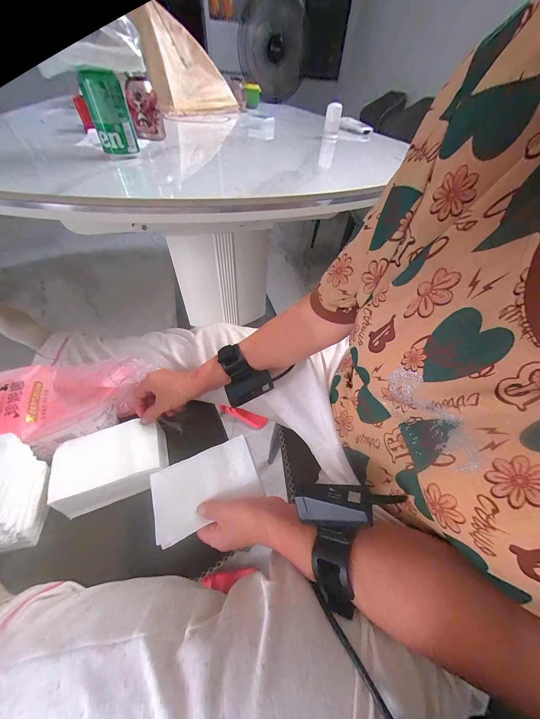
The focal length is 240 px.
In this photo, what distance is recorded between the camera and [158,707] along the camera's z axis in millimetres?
170

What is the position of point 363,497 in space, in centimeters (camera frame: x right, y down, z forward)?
(8.7, 12.7, 21.9)

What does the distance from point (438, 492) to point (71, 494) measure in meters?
0.425

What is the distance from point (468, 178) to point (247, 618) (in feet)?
1.242

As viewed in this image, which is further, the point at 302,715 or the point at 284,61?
the point at 284,61

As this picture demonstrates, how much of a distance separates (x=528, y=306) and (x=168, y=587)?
401 mm

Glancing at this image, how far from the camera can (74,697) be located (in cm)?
18.8

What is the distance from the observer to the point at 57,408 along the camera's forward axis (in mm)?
376

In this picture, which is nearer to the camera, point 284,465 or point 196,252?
point 284,465

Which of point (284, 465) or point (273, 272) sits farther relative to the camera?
point (273, 272)

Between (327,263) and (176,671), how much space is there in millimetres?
2112

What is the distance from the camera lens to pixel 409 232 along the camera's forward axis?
0.198 metres

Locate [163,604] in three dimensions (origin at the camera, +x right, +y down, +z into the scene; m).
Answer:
(-0.105, 0.242, 0.234)

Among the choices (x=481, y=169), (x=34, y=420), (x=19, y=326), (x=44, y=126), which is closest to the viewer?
(x=481, y=169)

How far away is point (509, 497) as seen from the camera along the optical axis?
0.138 m

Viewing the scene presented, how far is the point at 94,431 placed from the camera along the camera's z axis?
37.8 cm

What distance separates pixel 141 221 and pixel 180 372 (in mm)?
251

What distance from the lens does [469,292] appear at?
165mm

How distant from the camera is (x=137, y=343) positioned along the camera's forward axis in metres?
0.481

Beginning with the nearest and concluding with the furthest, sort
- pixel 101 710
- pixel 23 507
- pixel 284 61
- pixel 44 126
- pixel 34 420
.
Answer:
pixel 101 710
pixel 23 507
pixel 34 420
pixel 44 126
pixel 284 61

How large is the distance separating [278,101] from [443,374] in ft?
7.496

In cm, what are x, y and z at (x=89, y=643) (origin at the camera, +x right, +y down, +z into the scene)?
(-16.0, 25.2, 21.0)

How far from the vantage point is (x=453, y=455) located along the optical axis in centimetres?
16.9
